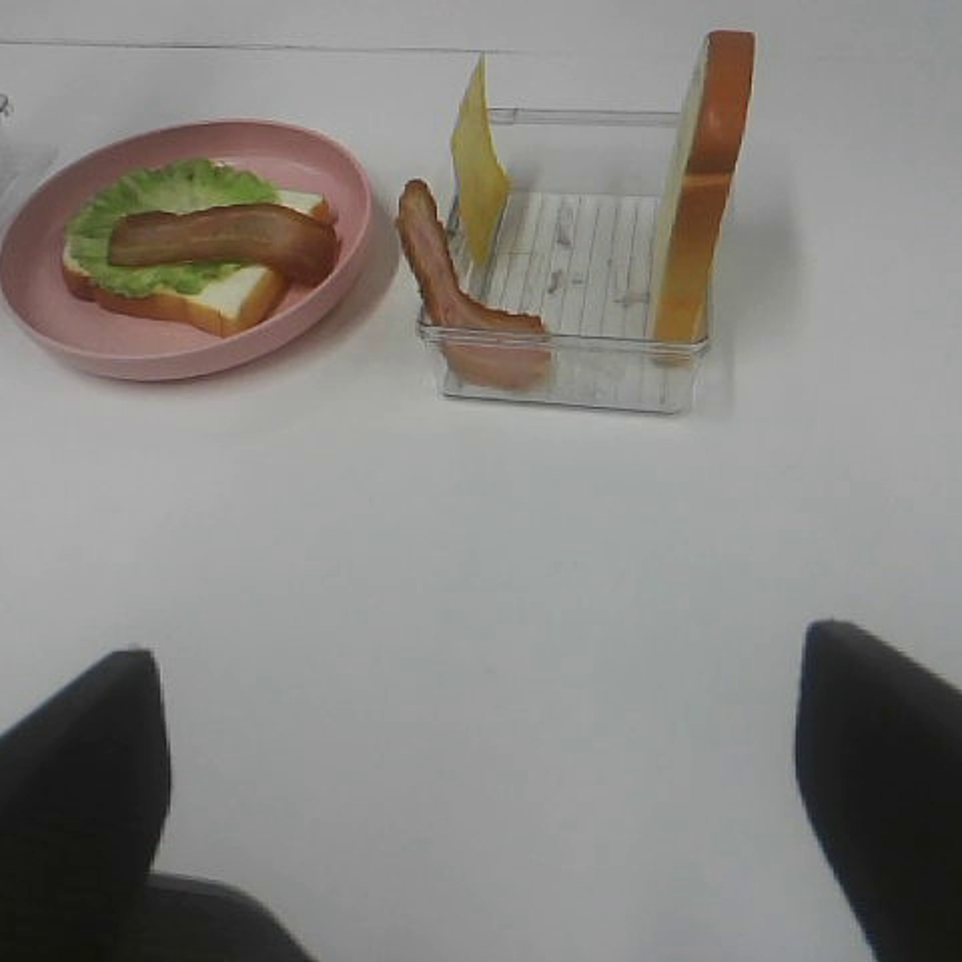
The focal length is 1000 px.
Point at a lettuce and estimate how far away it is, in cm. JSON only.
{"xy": [187, 185], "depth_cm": 58.0}
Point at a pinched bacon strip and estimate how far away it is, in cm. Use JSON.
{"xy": [271, 235], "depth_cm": 53.4}
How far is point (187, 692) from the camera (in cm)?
39.7
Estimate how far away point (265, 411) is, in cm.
49.4
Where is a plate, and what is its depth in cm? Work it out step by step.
Location: (101, 341)
Edge pixels: (5, 296), (370, 205)
Span in the image = sqrt((370 - 5)^2 + (296 - 205)^2) = 376 px
Physical span: about 19.9 cm
Depth = focal length * physical span / span in the image = 1000 * 19.9 / 376 = 52.9 cm
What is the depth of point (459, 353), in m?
0.464
